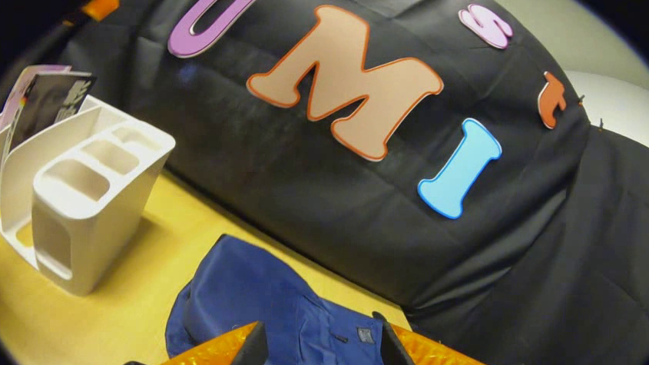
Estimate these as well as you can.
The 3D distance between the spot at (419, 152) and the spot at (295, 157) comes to 29.4 cm.
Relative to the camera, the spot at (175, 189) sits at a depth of 54.0 cm.
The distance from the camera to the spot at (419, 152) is 56.2 cm.
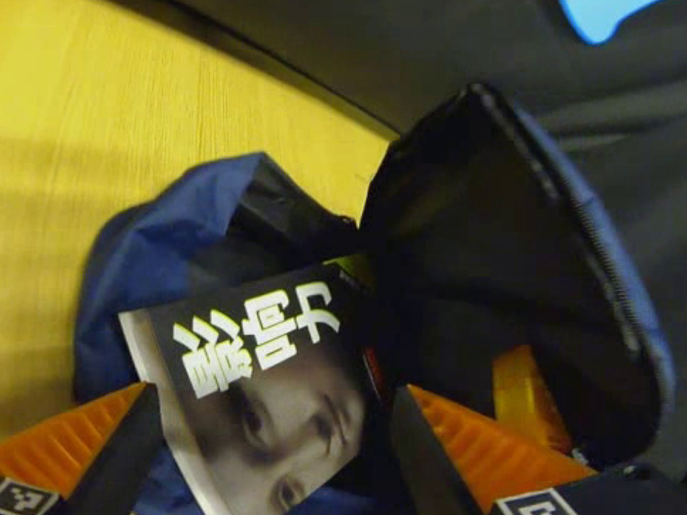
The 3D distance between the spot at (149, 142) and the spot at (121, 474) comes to 33.2 cm.
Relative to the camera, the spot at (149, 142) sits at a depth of 35.7 cm.
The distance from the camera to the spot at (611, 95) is 56.2 cm.
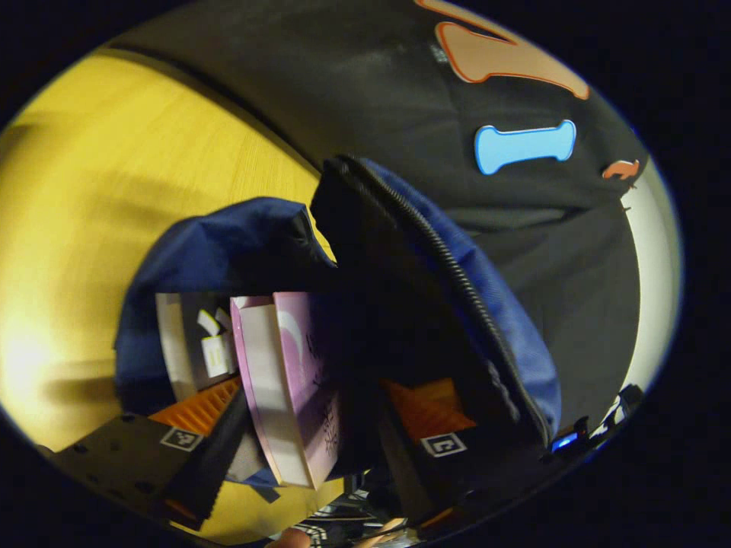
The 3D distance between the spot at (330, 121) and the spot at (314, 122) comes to 1.8 cm.
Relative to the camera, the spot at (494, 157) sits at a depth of 37.9 cm.
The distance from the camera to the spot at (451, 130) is 32.2 cm.
